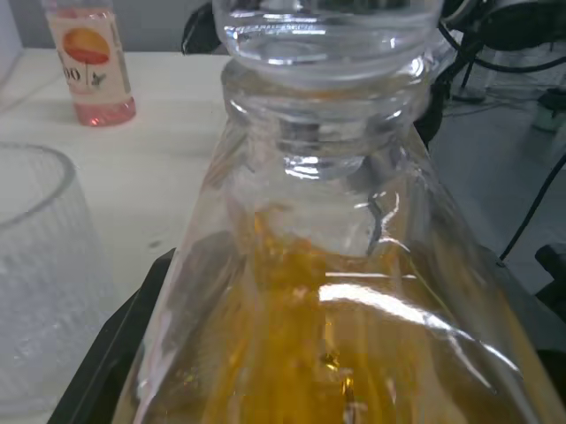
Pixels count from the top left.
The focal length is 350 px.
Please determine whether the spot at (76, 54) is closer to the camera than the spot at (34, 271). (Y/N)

N.

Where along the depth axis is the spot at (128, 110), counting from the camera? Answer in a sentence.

From the lens, the spot at (128, 110) is about 14.7 inches away.

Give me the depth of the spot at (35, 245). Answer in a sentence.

The image puts the spot at (35, 245) at a depth of 4.2 inches.

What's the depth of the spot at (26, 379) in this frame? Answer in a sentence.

By my estimate, the spot at (26, 379) is 4.9 inches from the camera.

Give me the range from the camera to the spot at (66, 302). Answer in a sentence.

The spot at (66, 302) is at a depth of 4.9 inches.

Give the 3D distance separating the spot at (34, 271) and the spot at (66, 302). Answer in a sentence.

Taking depth into account, the spot at (34, 271) and the spot at (66, 302) are 0.8 inches apart.

